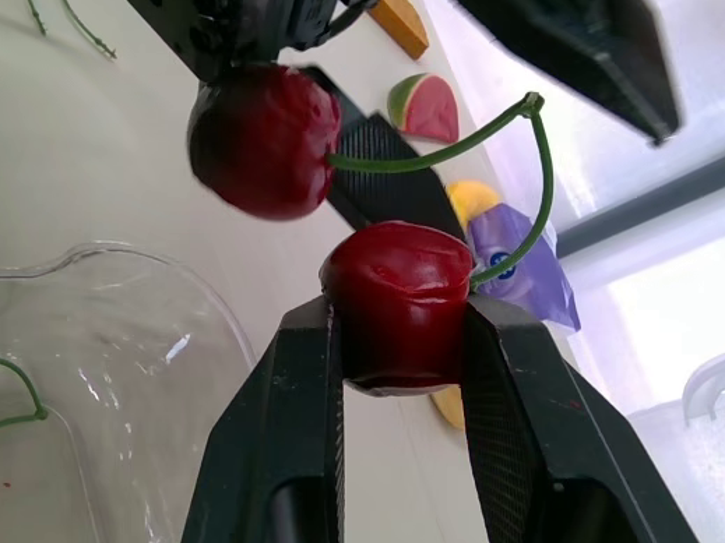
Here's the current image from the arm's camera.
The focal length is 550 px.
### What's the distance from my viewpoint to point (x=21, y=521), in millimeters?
about 171 mm

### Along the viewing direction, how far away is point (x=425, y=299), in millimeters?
about 84 mm

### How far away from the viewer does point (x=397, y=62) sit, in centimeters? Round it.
about 63 cm

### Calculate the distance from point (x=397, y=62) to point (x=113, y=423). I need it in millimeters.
about 534 mm

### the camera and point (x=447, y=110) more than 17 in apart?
yes

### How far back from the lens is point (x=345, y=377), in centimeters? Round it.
about 9 cm

